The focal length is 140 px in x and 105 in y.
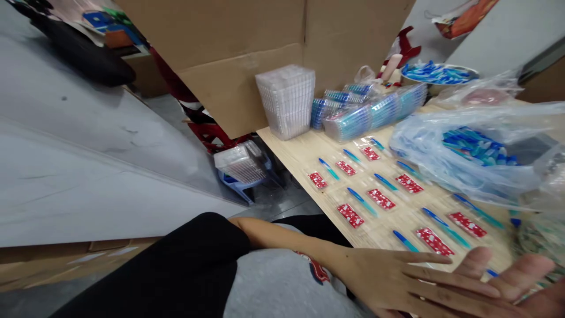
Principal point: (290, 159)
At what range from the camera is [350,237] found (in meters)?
0.359

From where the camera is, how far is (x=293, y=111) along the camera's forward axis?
472 mm

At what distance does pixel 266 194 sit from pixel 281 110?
3.111 ft

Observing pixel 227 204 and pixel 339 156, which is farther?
pixel 227 204

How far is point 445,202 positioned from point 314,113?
562 mm

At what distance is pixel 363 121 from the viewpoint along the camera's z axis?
1.691ft

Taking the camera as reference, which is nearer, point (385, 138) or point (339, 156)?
point (339, 156)

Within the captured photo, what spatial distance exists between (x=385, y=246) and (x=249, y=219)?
0.346 metres

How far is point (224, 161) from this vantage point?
0.599 m

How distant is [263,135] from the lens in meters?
0.629

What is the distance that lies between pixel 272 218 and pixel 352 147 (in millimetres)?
887

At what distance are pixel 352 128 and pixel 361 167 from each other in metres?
0.188

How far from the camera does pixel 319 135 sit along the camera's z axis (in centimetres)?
60.1

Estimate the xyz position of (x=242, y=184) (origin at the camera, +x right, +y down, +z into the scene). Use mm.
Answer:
(-277, 190, 810)

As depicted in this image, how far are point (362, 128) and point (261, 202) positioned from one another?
39.48 inches

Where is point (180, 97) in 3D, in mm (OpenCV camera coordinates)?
(-637, -475, 806)

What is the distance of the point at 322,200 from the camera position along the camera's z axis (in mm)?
419

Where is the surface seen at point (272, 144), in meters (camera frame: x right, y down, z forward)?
(-0.075, -0.083, 0.588)

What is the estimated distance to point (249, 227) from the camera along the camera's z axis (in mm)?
270

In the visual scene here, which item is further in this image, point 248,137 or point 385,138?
point 248,137

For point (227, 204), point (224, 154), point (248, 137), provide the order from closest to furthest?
1. point (224, 154)
2. point (227, 204)
3. point (248, 137)

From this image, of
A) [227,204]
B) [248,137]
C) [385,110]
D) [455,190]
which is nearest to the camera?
[455,190]

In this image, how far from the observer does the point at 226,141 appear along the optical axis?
1.316 metres
